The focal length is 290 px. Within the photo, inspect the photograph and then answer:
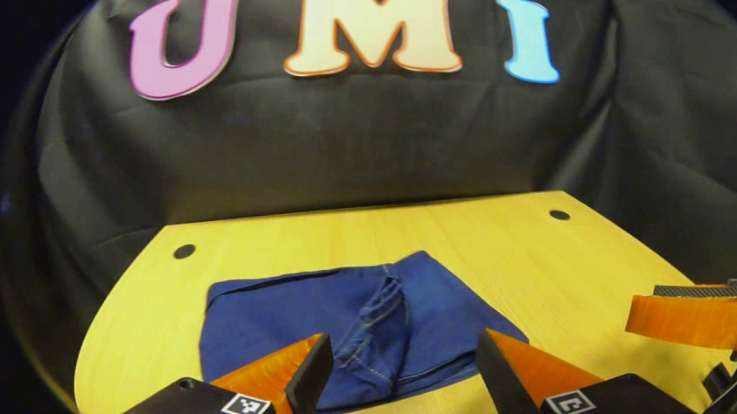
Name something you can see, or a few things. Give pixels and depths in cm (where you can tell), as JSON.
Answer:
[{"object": "blue jeans", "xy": [351, 327]}, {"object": "yellow wooden table", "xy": [587, 272], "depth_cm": 35.4}]

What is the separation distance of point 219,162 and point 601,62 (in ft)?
3.326

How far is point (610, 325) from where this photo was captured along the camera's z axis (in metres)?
0.243

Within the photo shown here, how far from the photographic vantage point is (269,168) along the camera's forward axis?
54.6cm

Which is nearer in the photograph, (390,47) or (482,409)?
(482,409)

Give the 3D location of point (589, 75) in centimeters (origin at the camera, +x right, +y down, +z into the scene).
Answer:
(56.9, -42.3, 49.4)

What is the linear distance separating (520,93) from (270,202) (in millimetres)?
623

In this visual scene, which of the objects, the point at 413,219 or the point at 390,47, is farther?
the point at 413,219

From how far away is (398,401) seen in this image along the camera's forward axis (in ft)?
0.693

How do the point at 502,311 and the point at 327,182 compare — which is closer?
the point at 502,311

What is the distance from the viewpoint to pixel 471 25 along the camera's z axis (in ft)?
1.430

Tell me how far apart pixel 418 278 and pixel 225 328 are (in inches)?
10.83

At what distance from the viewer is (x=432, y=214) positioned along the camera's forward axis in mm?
583

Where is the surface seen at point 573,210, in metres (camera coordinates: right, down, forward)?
(0.506, 0.003, 0.559)

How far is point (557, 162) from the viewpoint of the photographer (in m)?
0.614

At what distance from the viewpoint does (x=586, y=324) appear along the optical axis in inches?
10.16

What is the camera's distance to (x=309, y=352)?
117 mm

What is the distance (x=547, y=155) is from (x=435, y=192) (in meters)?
0.323
